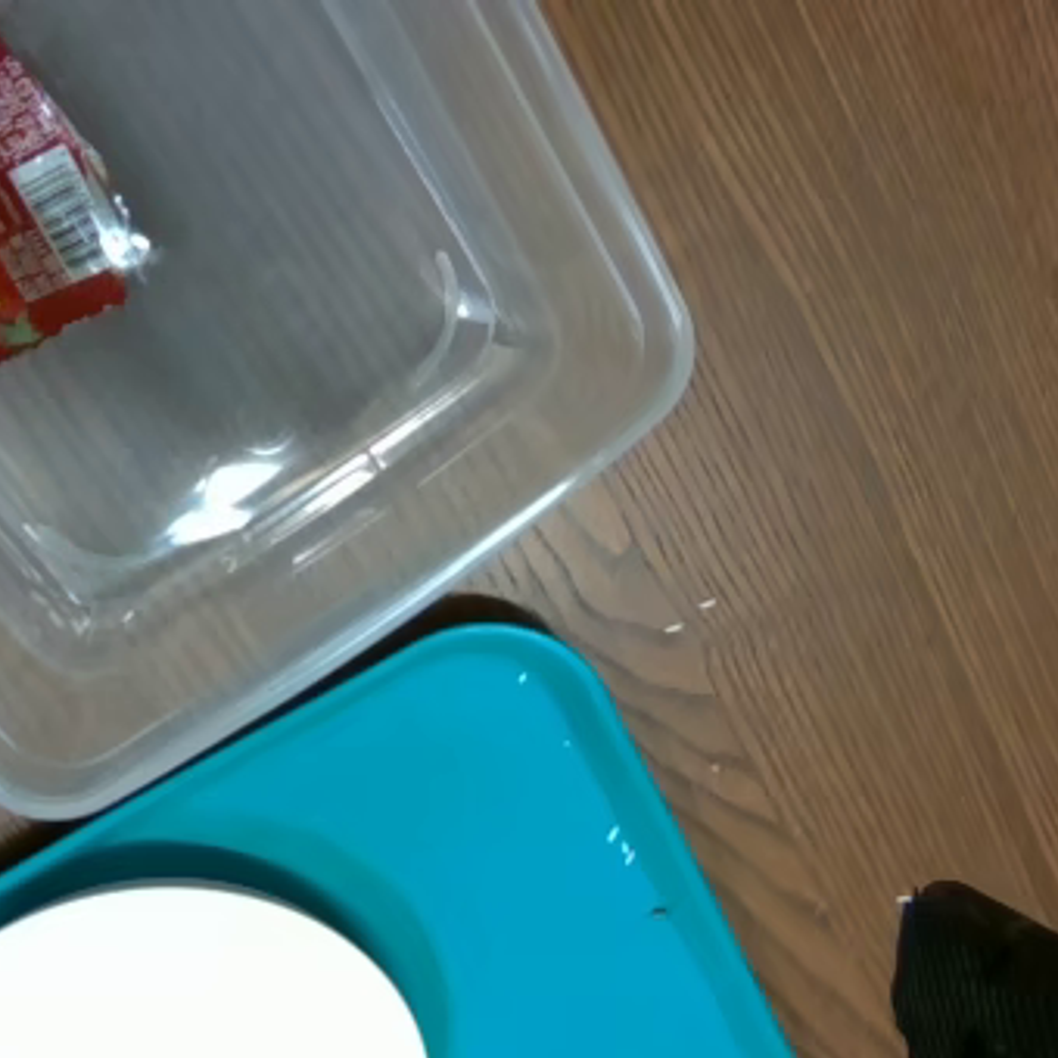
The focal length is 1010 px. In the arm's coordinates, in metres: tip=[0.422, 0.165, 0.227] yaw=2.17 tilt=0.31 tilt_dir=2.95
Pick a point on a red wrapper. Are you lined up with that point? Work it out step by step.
Red wrapper: pixel (20, 253)
Spot straight below the gripper: (255, 496)
Error right in the image: about -0.061 m
Error up in the image: about 0.069 m
Image right, in the arm's axes = (cos(yaw), sin(yaw)) = (cos(2.17), sin(2.17)) = (-0.564, 0.826)
Image up, in the arm's axes = (-sin(yaw), cos(yaw)) = (-0.826, -0.564)
Move = error right * image right + error up * image up = -0.061 * (-0.564, 0.826) + 0.069 * (-0.826, -0.564) = (-0.023, -0.089) m
Target = tip + move = (0.422, 0.165) + (-0.023, -0.089) = (0.399, 0.076) m
Length of the move = sqrt((-0.023)^2 + (-0.089)^2) = 0.092 m
Lined up (within 0.02 m)? 0.092 >= 0.02, so no
